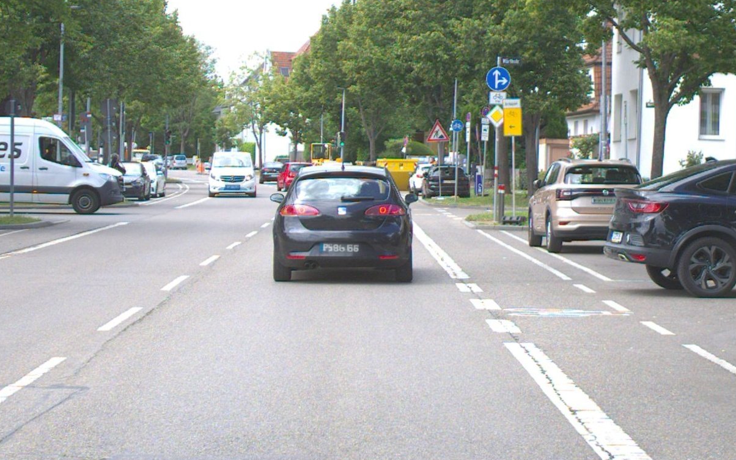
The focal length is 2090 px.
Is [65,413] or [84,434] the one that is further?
[65,413]

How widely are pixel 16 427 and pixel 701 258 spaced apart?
1298 cm

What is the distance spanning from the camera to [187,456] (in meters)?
10.7

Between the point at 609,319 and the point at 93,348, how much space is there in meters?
5.63

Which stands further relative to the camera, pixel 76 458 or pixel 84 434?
pixel 84 434

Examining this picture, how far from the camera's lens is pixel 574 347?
17.1m

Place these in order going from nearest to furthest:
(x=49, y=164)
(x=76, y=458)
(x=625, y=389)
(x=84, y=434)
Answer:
(x=76, y=458) < (x=84, y=434) < (x=625, y=389) < (x=49, y=164)

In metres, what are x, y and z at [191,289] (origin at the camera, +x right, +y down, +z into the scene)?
(-2.05, 0.68, 24.27)

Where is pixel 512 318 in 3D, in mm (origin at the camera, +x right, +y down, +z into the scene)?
(1365, 828, 19837)

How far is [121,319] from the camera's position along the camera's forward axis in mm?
19306

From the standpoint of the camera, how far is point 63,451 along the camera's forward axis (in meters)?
10.9

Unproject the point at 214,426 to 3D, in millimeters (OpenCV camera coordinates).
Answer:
(-870, 1106, 11919)

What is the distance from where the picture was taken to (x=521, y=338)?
1788 centimetres

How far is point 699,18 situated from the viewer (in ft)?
141

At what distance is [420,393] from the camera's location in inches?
532

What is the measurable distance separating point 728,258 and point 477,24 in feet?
150

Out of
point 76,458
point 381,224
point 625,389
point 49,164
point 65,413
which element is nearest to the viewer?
point 76,458

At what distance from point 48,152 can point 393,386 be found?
43.5m

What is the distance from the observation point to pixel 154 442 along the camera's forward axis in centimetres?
1114

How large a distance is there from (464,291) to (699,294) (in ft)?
8.82

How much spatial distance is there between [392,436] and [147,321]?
8.36 meters

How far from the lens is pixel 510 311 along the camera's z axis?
68.5 feet
